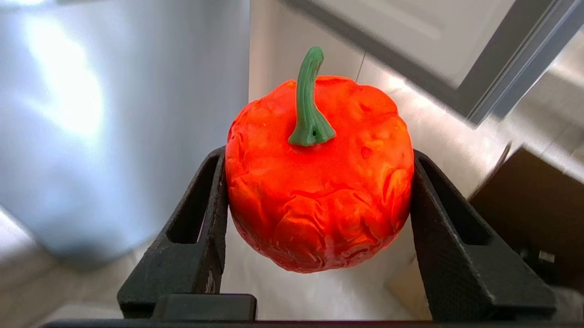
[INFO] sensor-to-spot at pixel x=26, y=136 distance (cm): 56
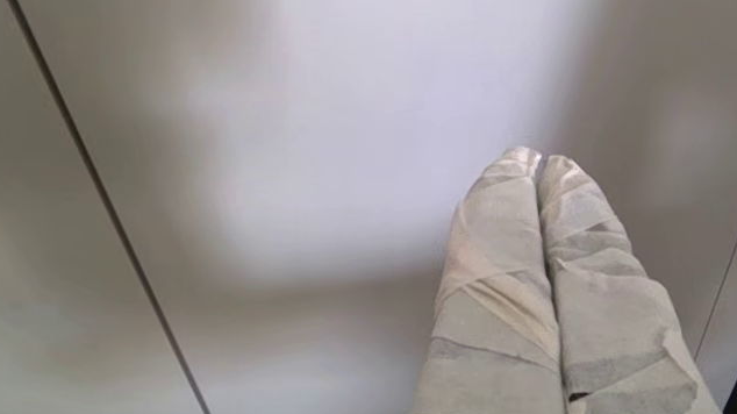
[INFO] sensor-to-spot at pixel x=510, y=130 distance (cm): 50
